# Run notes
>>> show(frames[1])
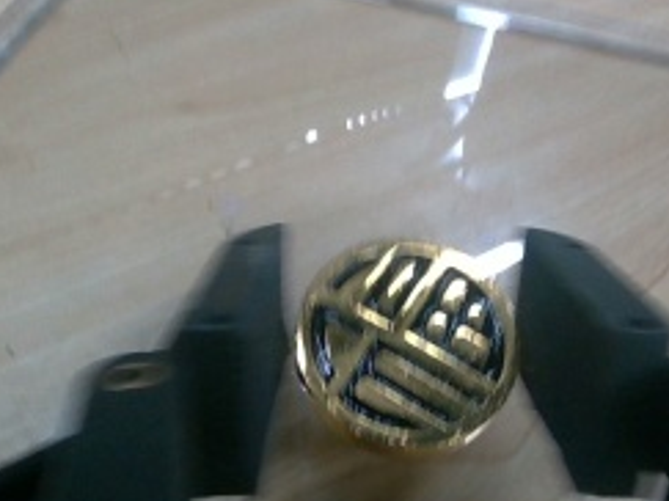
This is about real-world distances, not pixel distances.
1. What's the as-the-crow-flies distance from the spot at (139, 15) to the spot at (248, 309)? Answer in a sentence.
distance from the spot at (139, 15) to the spot at (248, 309) is roughly 13.1 centimeters
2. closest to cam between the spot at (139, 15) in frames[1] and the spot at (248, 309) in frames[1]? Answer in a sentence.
Between the spot at (139, 15) in frames[1] and the spot at (248, 309) in frames[1], the one more in the foreground is the spot at (248, 309) in frames[1].
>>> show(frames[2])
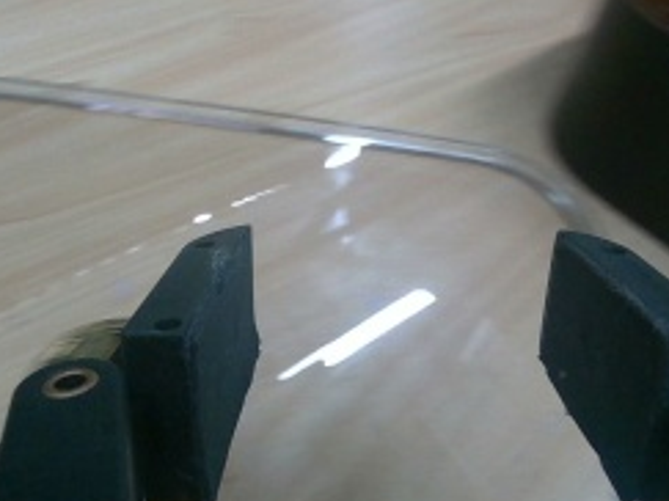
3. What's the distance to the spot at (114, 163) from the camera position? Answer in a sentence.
From the viewpoint of this photo, the spot at (114, 163) is 20.4 centimeters away.
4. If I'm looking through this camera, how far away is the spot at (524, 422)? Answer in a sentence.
The spot at (524, 422) sits 15.6 centimeters from the camera.
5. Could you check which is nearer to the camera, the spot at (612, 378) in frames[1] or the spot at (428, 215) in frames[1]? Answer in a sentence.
Of the spot at (612, 378) in frames[1] and the spot at (428, 215) in frames[1], the camera is closer to the spot at (612, 378) in frames[1].
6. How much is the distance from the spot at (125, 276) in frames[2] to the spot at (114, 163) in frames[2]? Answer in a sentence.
Going straight from the spot at (125, 276) in frames[2] to the spot at (114, 163) in frames[2] covers 4.9 centimeters.
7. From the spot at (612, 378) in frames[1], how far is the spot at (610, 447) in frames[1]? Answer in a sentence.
The 3D distance between the spot at (612, 378) in frames[1] and the spot at (610, 447) in frames[1] comes to 0.9 centimeters.
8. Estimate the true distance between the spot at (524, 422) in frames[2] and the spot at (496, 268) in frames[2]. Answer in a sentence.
Going straight from the spot at (524, 422) in frames[2] to the spot at (496, 268) in frames[2] covers 5.1 centimeters.
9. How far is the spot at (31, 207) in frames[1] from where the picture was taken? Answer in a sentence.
The distance from the camera to the spot at (31, 207) in frames[1] comes out to 13.8 centimeters.
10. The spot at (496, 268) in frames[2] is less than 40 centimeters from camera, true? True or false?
True
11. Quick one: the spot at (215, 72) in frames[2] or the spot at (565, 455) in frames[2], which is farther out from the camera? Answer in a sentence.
Comparing the spot at (565, 455) in frames[2] with the spot at (215, 72) in frames[2], the object at greater depth is the spot at (215, 72) in frames[2].
